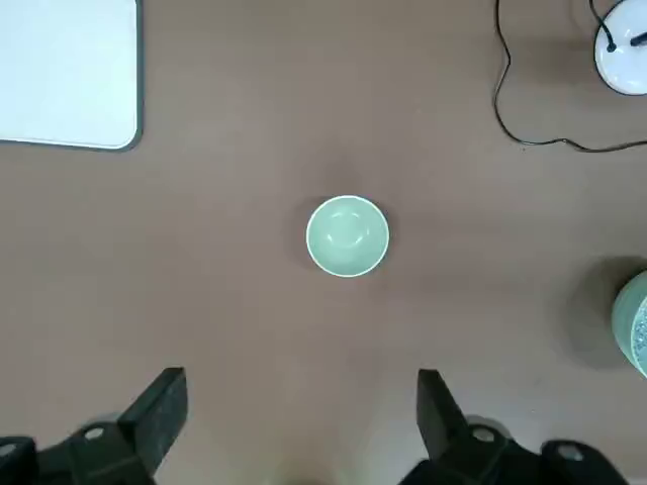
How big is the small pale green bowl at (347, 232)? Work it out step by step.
Real span: about 12.2 cm
Opposite edges: (347, 195), (347, 277)
Apparent span = 277 - 195 = 82 px
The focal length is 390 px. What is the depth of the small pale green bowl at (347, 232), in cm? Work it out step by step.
Distance = focal length * real span / apparent span = 390 * 12.2 / 82 = 58.0 cm
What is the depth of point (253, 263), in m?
0.635
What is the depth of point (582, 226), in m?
0.622
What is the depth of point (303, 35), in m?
0.570
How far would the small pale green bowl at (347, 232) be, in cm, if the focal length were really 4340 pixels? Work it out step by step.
Distance = focal length * real span / apparent span = 4340 * 12.2 / 82 = 645.7 cm
